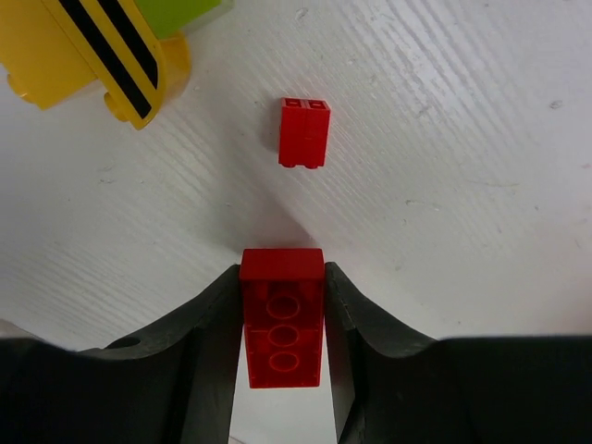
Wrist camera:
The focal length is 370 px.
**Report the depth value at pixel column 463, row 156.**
Around 14.3 cm.

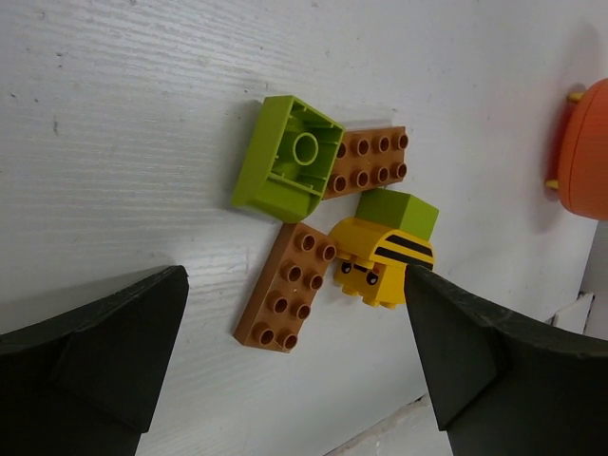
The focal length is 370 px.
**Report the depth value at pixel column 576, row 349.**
Around 6.3 cm.

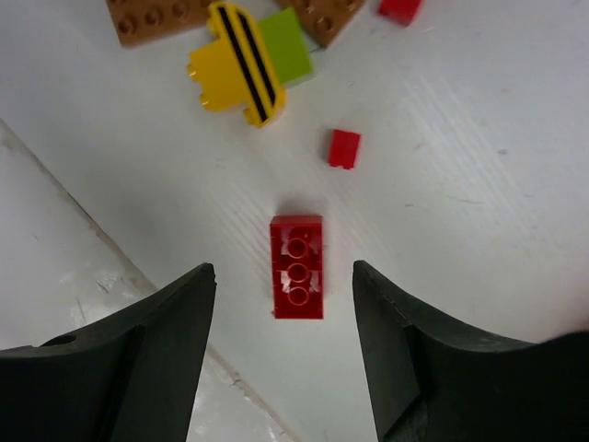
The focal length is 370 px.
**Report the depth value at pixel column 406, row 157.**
Around 22.1 cm.

